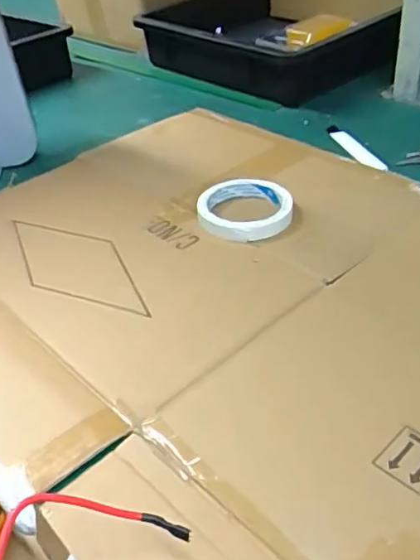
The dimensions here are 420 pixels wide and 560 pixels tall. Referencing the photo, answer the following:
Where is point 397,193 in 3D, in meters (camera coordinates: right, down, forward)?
(0.192, -0.088, 0.582)

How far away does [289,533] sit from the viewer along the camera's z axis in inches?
12.09

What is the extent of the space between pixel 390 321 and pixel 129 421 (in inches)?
8.49

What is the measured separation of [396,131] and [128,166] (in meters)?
0.367

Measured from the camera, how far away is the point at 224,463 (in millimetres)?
346

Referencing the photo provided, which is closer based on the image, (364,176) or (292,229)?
(292,229)

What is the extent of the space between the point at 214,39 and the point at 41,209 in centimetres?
40.4

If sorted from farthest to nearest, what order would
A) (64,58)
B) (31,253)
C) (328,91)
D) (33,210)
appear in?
(64,58) → (328,91) → (33,210) → (31,253)

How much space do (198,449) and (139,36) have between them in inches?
36.02

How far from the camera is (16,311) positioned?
50.1cm

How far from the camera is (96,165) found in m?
0.699

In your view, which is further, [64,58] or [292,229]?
[64,58]

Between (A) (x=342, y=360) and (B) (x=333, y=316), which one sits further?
(B) (x=333, y=316)

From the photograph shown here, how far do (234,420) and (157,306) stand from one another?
14.7 cm

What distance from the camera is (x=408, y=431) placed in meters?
0.353

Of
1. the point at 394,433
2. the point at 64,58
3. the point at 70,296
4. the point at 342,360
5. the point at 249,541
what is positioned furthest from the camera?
the point at 64,58

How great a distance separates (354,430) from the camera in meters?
0.359

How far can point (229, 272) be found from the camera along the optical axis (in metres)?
0.514

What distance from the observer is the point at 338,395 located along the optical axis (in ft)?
1.265

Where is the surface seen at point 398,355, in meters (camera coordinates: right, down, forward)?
(0.141, 0.057, 0.411)

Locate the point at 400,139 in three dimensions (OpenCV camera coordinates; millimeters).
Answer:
(256, -187, 767)

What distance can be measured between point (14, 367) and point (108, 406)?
92 millimetres

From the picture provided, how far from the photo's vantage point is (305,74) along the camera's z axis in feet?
2.614
